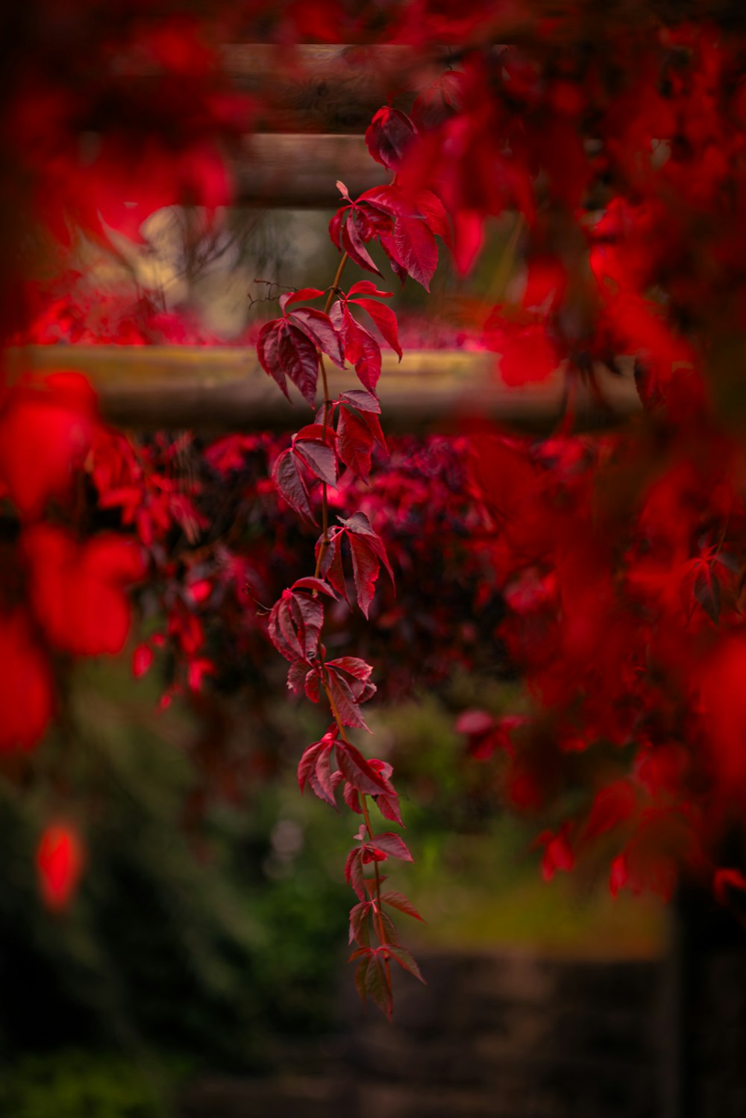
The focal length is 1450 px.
**Question:** How much does the red creeper plant seen at [350, 539] measure along its longest side?
**Answer:** 71.5 cm

**Question:** Work out how far the red creeper plant seen at [350, 539] is from the camera's viewpoint.
**Answer:** 118.7 cm

